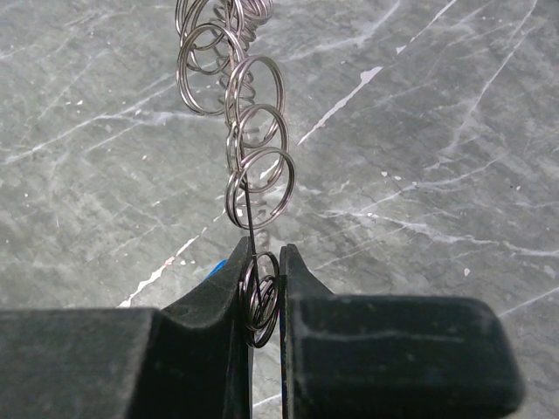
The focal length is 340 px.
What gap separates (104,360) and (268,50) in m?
0.33

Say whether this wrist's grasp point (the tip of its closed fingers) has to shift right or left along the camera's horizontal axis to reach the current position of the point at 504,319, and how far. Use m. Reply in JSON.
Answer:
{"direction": "right", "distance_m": 0.024}

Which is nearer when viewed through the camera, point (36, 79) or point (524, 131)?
point (524, 131)

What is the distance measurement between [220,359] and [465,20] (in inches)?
13.65

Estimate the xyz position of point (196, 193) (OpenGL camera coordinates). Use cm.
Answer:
(-7.6, 1.2, -29.3)

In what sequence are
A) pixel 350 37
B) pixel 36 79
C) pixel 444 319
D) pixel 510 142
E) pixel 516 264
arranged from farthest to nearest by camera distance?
pixel 36 79, pixel 350 37, pixel 510 142, pixel 516 264, pixel 444 319

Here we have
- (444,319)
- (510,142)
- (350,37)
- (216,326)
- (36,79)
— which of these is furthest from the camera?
(36,79)

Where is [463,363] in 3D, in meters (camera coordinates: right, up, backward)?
(0.016, -0.014, -0.030)

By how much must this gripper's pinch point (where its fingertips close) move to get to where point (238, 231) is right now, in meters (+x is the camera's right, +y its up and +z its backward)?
(-0.035, -0.003, -0.129)

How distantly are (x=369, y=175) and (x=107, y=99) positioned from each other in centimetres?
26.2

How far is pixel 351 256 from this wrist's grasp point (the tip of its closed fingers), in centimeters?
12.4

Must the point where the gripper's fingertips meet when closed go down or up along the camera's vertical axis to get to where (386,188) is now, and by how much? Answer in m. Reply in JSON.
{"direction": "up", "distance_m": 0.031}

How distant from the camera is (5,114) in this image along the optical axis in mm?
351

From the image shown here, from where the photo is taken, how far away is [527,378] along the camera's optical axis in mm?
29

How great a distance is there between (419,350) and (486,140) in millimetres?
284

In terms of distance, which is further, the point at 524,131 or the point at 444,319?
the point at 524,131

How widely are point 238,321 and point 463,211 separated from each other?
0.730ft

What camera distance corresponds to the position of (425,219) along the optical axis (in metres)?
0.26

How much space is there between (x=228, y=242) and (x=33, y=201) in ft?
0.65

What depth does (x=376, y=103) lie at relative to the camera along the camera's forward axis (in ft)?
0.95

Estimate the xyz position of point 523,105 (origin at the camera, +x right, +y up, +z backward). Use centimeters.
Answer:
(18.9, 8.1, -27.0)

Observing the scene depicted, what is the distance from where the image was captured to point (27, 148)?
0.34 meters

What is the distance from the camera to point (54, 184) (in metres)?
0.32

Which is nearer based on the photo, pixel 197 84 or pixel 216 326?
pixel 216 326

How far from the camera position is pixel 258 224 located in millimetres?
256

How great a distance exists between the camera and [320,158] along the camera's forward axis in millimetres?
284

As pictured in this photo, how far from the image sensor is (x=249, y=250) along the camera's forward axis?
0.13 meters
